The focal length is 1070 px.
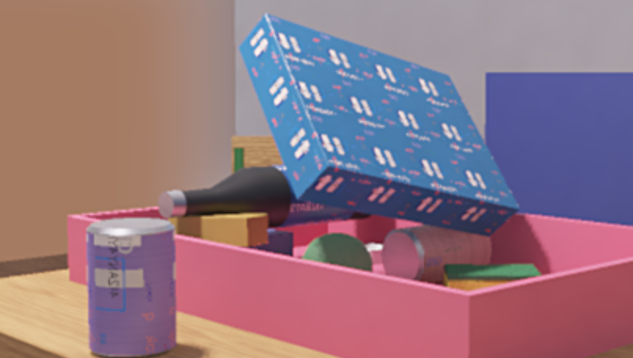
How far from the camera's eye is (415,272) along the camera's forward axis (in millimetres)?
1150

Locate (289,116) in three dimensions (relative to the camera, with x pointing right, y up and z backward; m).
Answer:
(-0.026, 0.062, -1.064)

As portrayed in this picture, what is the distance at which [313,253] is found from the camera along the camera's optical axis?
3.489ft

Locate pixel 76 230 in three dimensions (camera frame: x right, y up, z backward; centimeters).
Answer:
(-27.1, -5.8, -121.7)

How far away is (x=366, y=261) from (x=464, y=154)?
204mm

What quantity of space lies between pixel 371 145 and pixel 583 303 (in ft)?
0.967

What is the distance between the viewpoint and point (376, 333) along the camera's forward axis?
2.818 feet

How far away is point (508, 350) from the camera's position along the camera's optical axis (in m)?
0.817

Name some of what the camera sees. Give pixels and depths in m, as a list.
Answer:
- can (431, 252): 1.153 m
- block (223, 228): 1.199 m
- box (373, 131): 1.101 m

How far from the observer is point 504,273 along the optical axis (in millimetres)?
1100

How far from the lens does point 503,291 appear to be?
80.8cm

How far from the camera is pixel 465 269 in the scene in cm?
112.8

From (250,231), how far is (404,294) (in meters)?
0.390

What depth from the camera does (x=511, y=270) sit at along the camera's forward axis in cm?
111.8
